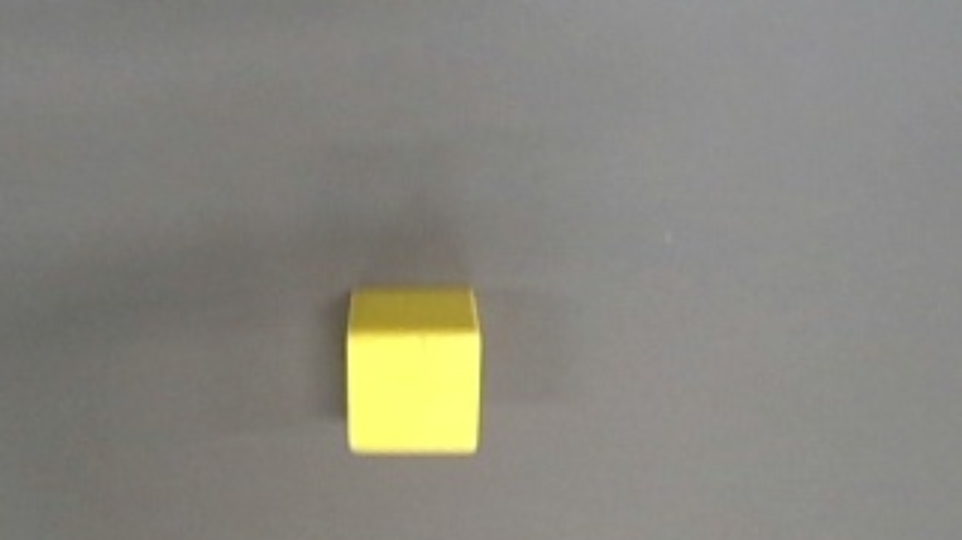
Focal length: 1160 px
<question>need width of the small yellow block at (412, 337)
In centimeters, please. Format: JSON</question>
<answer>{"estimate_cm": 4.9}</answer>
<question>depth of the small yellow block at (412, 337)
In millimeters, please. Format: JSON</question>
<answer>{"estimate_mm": 427}</answer>
